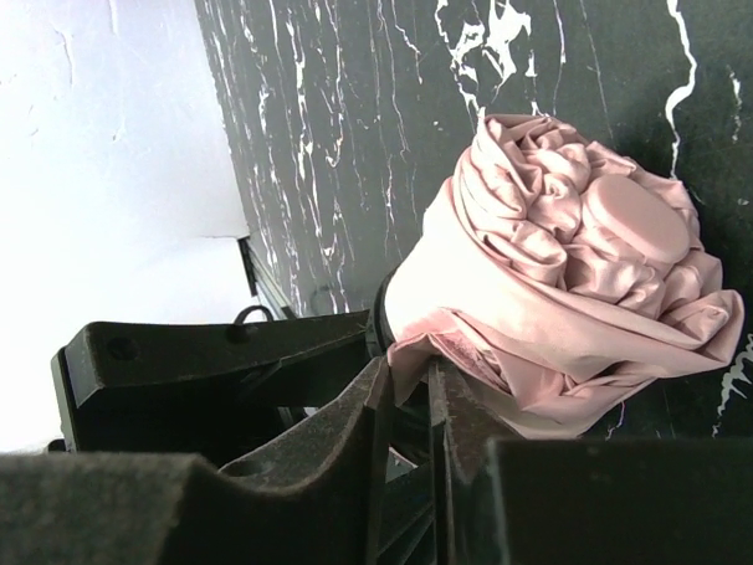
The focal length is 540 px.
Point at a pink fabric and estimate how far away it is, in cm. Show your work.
Pixel: (556, 284)
Endpoints: (424, 229), (699, 371)
Size in the image = √((699 - 424)² + (371 - 229)²) = 309 px
Actual size ≈ 6.6 cm
Distance = focal length × actual size / size in the image = 540 × 6.6 / 309 = 11.5 cm
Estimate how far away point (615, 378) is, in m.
0.11
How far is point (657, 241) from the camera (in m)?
0.10
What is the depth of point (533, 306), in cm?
10.6
